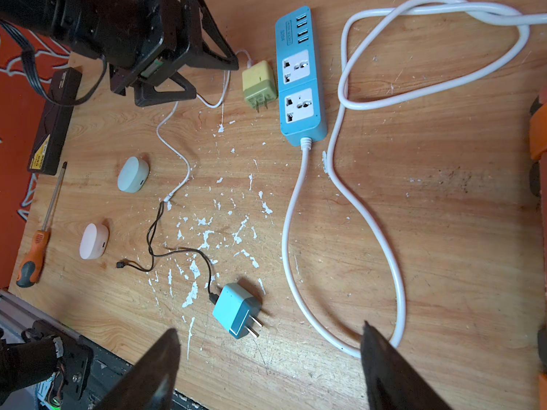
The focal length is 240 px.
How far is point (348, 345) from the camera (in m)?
0.232
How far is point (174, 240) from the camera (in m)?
0.376
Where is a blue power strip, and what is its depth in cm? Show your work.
Pixel: (302, 109)
Edges: (277, 79), (320, 73)
Size in pixels = sqrt((320 - 277)^2 + (79 - 73)^2) = 43 px
Physical size: about 5.3 cm
Distance from the camera = focal length * physical size / size in pixels = 240 * 5.3 / 43 = 29.6 cm
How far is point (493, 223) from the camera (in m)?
0.213
